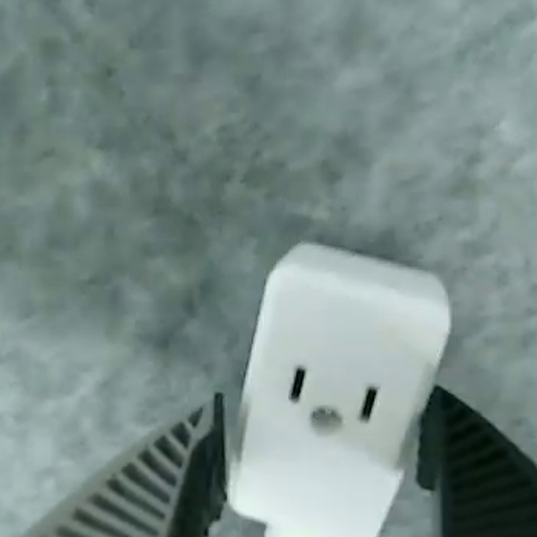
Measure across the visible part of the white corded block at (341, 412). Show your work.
Actual span: about 2.9 cm
Edge pixels: (245, 388), (416, 431)
Span in pixels = sqrt((416 - 245)^2 + (431 - 388)^2) = 176 px
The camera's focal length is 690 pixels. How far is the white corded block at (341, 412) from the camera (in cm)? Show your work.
Depth = focal length * actual span / span in pixels = 690 * 2.9 / 176 = 11.4 cm
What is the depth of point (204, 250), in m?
0.125
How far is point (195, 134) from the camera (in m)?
0.116
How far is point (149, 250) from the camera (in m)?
0.126
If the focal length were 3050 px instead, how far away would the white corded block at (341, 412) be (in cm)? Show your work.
Depth = focal length * actual span / span in pixels = 3050 * 2.9 / 176 = 50.3 cm
